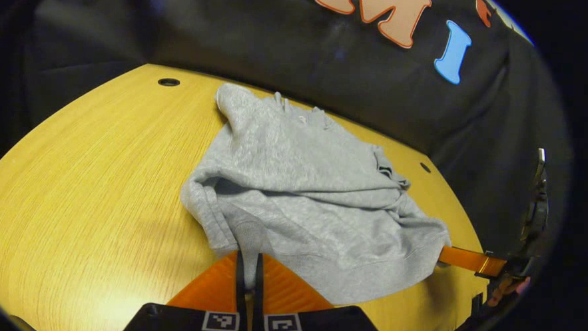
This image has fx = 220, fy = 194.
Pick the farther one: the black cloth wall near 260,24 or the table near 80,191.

black cloth wall

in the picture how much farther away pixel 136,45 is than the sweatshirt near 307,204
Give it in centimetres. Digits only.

12.3

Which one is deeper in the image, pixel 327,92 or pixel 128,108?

pixel 327,92

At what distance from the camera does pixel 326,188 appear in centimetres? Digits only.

27.5

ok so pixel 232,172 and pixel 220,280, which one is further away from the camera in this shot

pixel 232,172

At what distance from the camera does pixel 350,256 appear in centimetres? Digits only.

21.9

